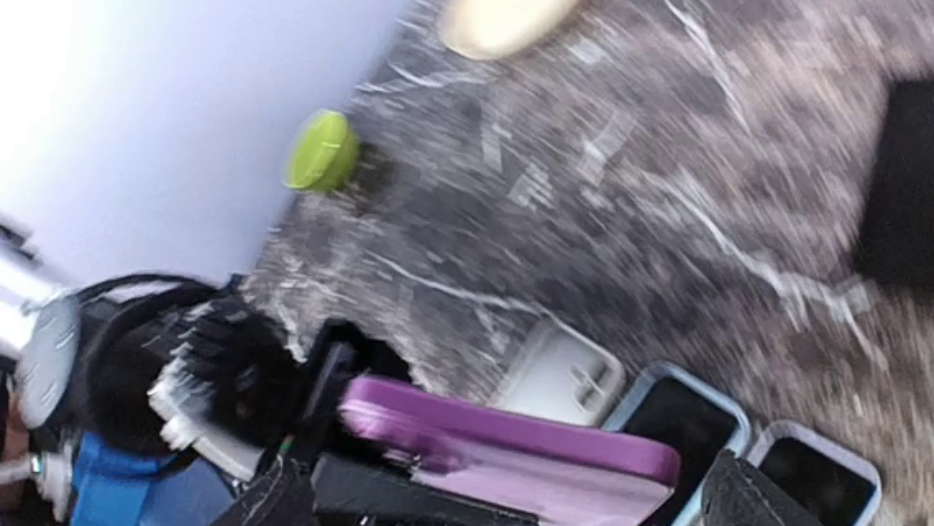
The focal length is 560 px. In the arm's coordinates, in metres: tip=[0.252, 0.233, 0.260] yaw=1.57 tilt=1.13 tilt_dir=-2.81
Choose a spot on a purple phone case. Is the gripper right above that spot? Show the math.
Purple phone case: pixel (588, 480)
Where the gripper would land: (593, 501)
Offset right in the picture ≈ 0.000 m
Offset up in the picture ≈ 0.005 m
Picture right, in the arm's axes = (cos(yaw), sin(yaw)) = (cos(1.57), sin(1.57)) = (0.001, 1.000)
Picture up, in the arm's axes = (-sin(yaw), cos(yaw)) = (-1.000, 0.001)
Move = offset right × picture right + offset up × picture up = 0.000 × (0.001, 1.000) + 0.005 × (-1.000, 0.001) = (-0.005, 0.000) m
Target = tip + move = (0.252, 0.233) + (-0.005, 0.000) = (0.247, 0.233) m
Length of the move = √((-0.005)² + 0.000²) = 0.005 m
Lined up (within 0.02 m)? 0.005 < 0.02, so yes
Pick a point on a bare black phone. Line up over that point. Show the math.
Bare black phone: pixel (913, 245)
Where the gripper would land: (593, 501)
Offset right in the picture ≈ 0.114 m
Offset up in the picture ≈ 0.121 m
Picture right, in the arm's axes = (cos(yaw), sin(yaw)) = (cos(1.57), sin(1.57)) = (0.001, 1.000)
Picture up, in the arm's axes = (-sin(yaw), cos(yaw)) = (-1.000, 0.001)
Move = offset right × picture right + offset up × picture up = 0.114 × (0.001, 1.000) + 0.121 × (-1.000, 0.001) = (-0.121, 0.114) m
Target = tip + move = (0.252, 0.233) + (-0.121, 0.114) = (0.131, 0.347) m
Length of the move = √((-0.121)² + 0.114²) = 0.166 m
Lined up before moving (within 0.02 m)? 0.166 ≥ 0.02, so no
